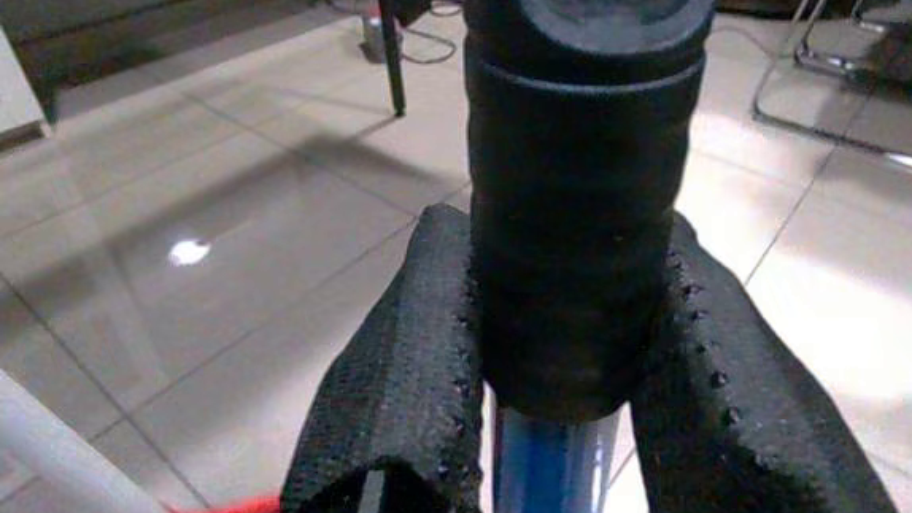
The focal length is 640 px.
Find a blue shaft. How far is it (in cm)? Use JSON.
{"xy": [552, 467], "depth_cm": 9.3}
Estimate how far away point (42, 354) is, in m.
0.905
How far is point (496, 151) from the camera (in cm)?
6.4
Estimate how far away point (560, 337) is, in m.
0.072
